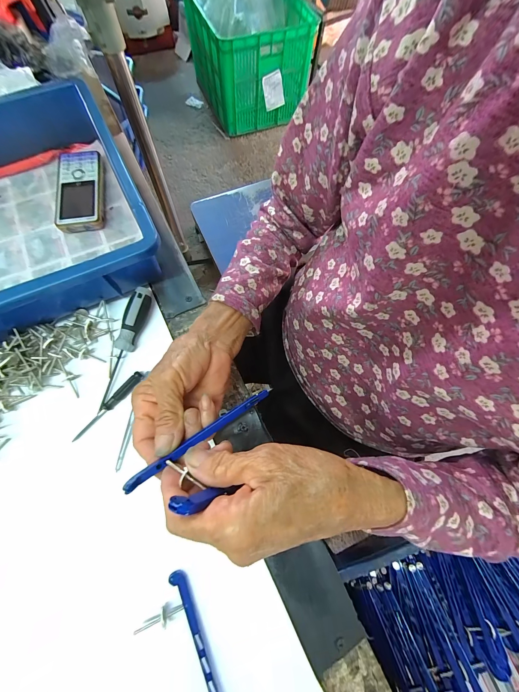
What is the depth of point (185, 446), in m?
0.19
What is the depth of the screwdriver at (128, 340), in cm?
29.0
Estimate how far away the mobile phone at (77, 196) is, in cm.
34.8
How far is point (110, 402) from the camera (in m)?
0.27
